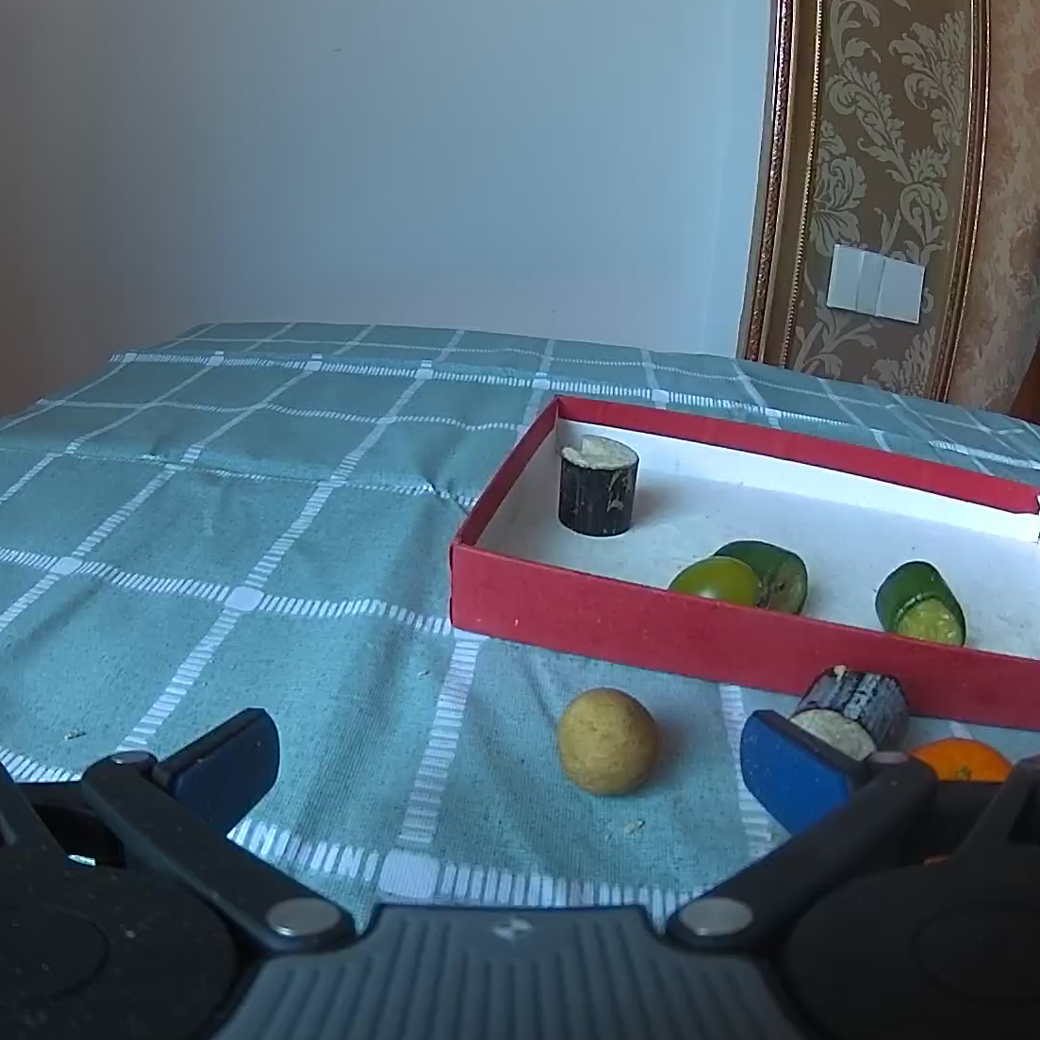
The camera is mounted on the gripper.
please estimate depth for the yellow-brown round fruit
about 17.3 centimetres
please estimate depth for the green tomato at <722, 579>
about 22.6 centimetres
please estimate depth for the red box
about 31.7 centimetres
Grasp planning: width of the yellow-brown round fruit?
about 2.6 centimetres
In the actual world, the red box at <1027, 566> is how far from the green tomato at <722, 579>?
about 23.8 centimetres
